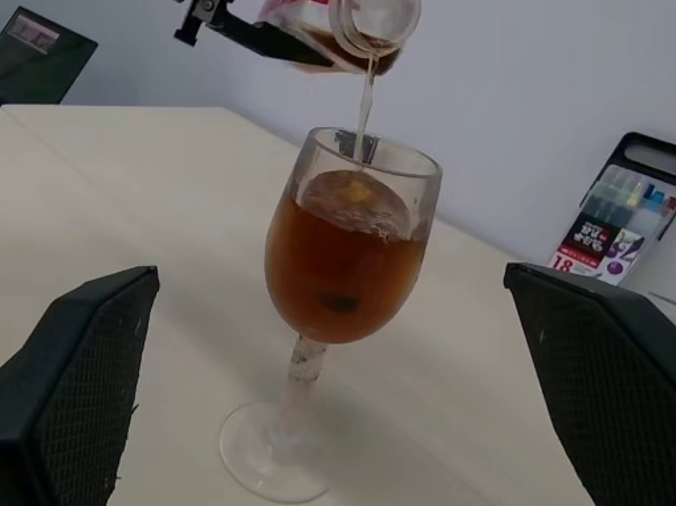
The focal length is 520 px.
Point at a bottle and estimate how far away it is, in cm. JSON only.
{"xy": [350, 7], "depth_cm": 21.5}
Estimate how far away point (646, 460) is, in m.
0.064
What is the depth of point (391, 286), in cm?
21.7
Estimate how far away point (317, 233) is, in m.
0.210
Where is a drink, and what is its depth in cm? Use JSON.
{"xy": [345, 262], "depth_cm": 20.8}
